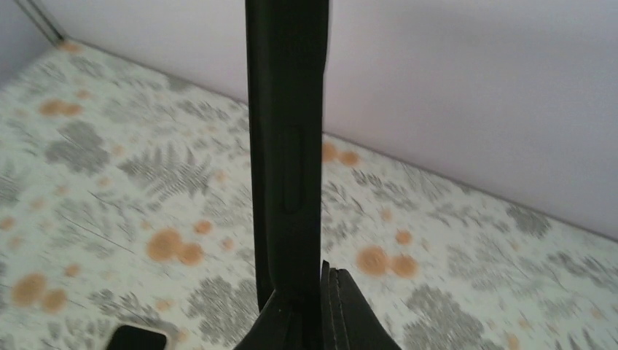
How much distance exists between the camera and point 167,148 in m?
0.502

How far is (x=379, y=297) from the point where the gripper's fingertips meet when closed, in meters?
0.319

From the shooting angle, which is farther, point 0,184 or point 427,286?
point 0,184

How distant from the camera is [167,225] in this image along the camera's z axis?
0.436 meters

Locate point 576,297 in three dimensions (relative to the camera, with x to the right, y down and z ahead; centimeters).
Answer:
(32.2, 14.5, 37.6)

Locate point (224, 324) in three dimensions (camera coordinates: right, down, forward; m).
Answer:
(-0.102, 0.175, 0.372)

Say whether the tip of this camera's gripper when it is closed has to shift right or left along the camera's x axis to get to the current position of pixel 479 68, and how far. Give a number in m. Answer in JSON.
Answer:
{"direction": "right", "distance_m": 0.166}

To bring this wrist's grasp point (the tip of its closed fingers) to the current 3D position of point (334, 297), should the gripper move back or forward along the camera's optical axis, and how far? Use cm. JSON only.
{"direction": "back", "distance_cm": 2.1}

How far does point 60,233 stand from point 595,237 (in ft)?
2.391

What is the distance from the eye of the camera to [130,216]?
1.456 ft

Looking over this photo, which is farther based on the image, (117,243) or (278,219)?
(117,243)

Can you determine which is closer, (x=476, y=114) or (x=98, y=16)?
(x=476, y=114)

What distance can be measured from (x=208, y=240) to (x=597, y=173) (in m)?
0.472

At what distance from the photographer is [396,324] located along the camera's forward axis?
36.7 centimetres

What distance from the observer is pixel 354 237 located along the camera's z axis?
42.1cm

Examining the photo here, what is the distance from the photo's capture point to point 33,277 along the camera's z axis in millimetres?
405

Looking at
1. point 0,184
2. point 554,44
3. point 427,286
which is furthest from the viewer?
point 0,184

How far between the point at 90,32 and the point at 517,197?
0.805 metres

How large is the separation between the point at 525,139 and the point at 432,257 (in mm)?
177

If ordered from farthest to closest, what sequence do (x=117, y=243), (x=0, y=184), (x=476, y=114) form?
(x=0, y=184) > (x=117, y=243) > (x=476, y=114)

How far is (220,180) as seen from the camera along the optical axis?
47.0 cm

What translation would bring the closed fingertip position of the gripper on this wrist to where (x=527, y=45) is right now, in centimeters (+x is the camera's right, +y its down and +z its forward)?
(18.8, -15.0, 17.6)

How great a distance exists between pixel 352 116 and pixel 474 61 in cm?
18.4

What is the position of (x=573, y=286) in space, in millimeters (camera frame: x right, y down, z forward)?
(326, 134, 383)

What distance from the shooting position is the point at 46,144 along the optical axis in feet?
1.676

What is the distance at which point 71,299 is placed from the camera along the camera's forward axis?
0.390 meters

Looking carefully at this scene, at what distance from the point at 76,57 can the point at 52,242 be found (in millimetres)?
394
